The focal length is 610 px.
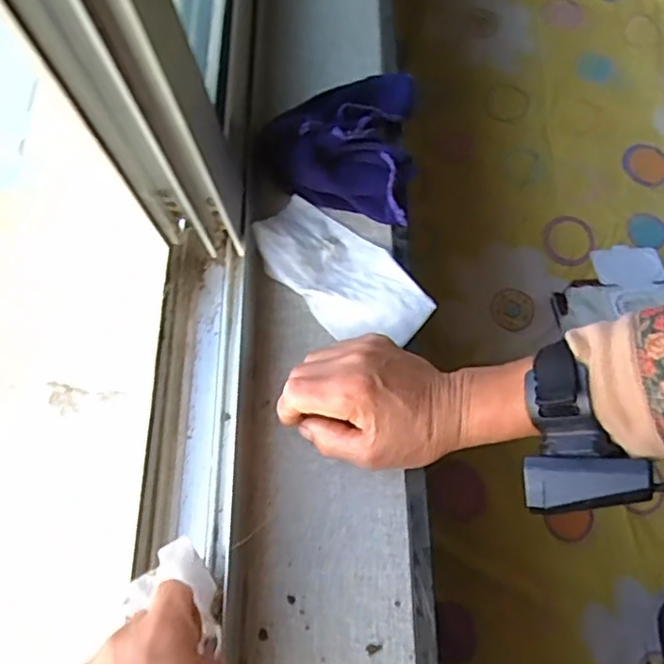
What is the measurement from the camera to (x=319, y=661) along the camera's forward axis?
14.61 inches

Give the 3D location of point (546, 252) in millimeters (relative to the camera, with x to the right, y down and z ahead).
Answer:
(305, -113, 871)

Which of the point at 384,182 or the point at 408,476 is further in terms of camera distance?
the point at 384,182

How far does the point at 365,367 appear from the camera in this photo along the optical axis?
14.81 inches

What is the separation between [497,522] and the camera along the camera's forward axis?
0.732 metres

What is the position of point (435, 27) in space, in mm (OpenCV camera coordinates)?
(173, -510, 1027)

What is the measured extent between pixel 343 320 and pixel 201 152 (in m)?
0.161

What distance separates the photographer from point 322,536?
399 millimetres

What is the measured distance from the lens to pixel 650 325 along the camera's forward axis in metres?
0.333

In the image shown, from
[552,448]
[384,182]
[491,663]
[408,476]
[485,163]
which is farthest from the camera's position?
[485,163]

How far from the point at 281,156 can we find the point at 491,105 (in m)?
0.600

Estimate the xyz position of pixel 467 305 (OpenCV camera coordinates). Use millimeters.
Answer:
(184, -36, 831)

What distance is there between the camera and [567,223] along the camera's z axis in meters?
0.888

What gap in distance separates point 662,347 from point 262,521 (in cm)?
26.2

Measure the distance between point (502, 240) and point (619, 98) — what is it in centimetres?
33.1

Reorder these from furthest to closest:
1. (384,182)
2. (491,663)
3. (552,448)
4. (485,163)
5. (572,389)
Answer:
(485,163) > (491,663) > (384,182) > (552,448) > (572,389)

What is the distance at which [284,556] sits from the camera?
394 mm

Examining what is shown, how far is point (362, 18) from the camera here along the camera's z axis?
0.572 metres

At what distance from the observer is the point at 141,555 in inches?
14.78

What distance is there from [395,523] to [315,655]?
9.2cm

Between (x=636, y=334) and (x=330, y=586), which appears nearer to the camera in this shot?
(x=636, y=334)

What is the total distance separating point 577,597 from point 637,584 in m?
0.074

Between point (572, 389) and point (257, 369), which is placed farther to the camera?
point (257, 369)
